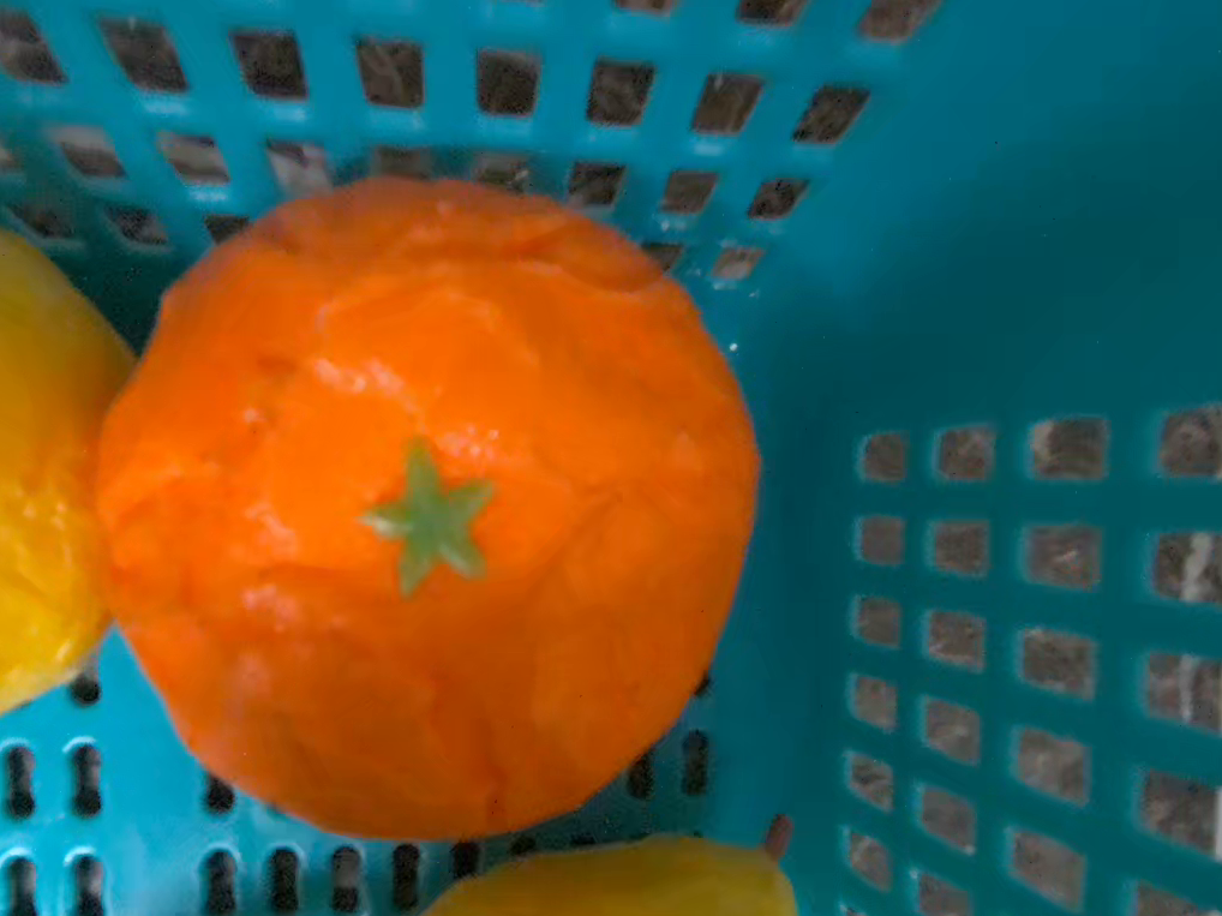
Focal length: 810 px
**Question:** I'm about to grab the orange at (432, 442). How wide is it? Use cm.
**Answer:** Just about 6.0 centimeters.

